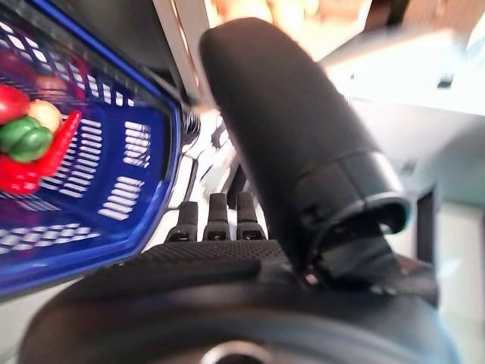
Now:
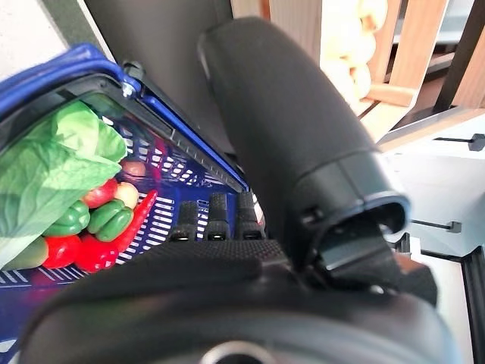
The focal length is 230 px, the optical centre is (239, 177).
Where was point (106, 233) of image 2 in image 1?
[19, 152]
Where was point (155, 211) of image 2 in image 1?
[82, 135]
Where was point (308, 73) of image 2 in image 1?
on the gripper
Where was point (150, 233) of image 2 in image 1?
[79, 159]
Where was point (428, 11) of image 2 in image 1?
out of view
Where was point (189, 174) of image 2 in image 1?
[94, 82]
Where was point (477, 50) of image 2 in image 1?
out of view
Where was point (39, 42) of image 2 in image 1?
out of view
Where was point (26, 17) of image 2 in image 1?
out of view
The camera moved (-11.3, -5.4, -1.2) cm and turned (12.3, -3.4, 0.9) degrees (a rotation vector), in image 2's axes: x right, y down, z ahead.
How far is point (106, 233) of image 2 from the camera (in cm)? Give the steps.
Match in image 1: (19, 152)
Lens distortion: small
With the camera's turn undone = (19, 152) rotated by (-12.3, 3.4, -0.9) degrees = (43, 205)
Parallax in x = 43 - 106 = -63 px
Pixels from centre = 43 - 239 = -196 px
Depth = (focal length * move right - pixels from centre * move ahead) / parallax = (230 * (-11.3) - (-196) * (-1.2)) / (-63) = (-2599 - 235.2) / (-63) = -2834.2 / (-63) = 45.0 cm
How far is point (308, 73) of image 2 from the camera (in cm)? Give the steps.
Match in image 1: it moves with the camera, so can't triangulate
Estimated depth: about 6.5 cm
